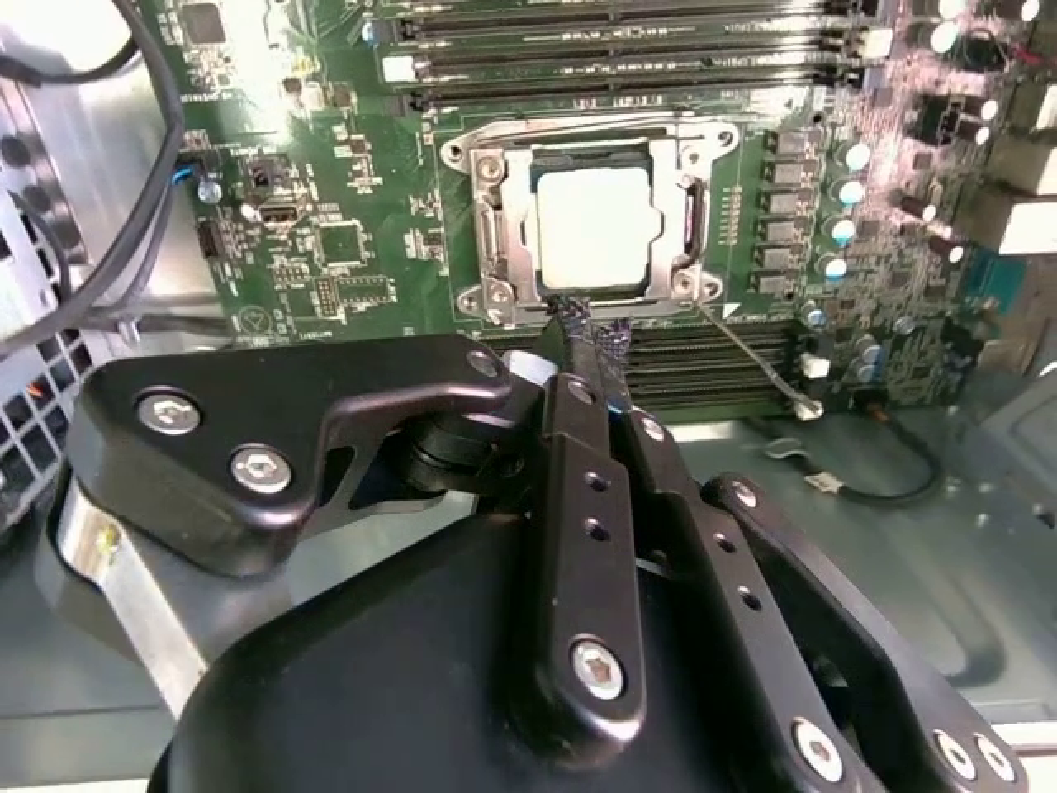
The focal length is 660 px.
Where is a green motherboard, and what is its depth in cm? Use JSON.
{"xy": [413, 169], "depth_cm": 22.9}
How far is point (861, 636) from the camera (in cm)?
9.0
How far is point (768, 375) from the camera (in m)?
0.270
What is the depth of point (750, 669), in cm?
7.0
